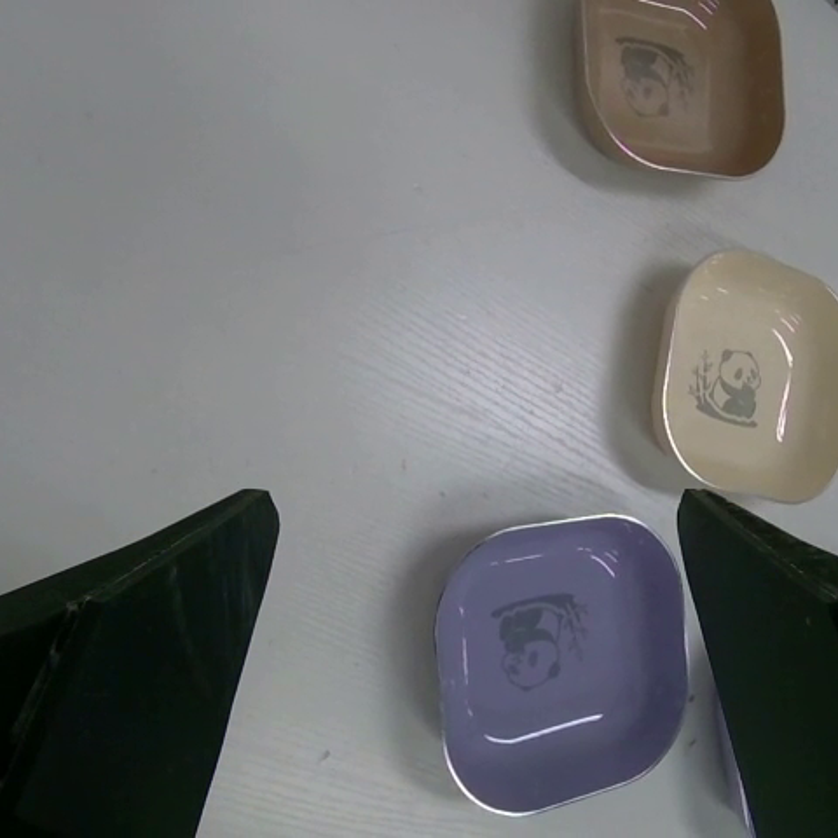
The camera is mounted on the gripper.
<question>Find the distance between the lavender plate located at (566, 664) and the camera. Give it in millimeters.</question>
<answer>382mm</answer>
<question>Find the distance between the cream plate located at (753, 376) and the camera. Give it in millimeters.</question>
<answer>444mm</answer>
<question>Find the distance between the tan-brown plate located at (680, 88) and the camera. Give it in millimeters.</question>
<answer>429mm</answer>
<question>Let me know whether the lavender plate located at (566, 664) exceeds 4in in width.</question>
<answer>yep</answer>
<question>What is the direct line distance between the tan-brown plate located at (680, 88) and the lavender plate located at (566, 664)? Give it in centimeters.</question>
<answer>35.9cm</answer>
